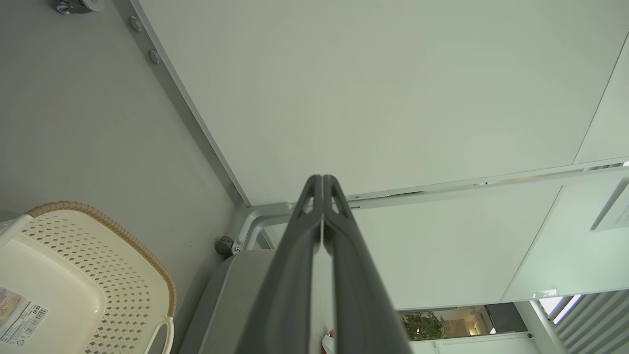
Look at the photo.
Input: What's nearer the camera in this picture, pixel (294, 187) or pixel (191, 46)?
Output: It looks like pixel (191, 46) is nearer.
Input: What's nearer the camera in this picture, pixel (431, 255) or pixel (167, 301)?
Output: It looks like pixel (167, 301) is nearer.
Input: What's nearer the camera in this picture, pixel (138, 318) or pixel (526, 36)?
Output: It looks like pixel (138, 318) is nearer.
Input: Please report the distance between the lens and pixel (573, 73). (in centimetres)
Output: Maybe 55.3 cm.
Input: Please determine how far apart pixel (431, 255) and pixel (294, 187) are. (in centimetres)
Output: Best guess: 68.7 cm.
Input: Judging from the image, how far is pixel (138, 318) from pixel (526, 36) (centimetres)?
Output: I get 97.5 cm.
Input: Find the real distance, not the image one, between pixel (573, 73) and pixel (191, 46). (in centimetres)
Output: I get 95.0 cm.
